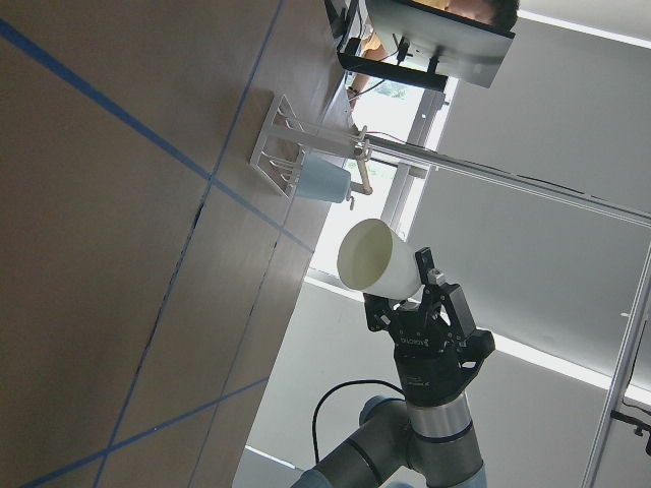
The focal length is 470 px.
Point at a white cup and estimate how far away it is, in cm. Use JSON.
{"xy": [376, 261], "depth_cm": 55.7}
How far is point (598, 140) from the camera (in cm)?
251.3
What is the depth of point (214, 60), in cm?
58.6
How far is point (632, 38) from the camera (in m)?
2.476
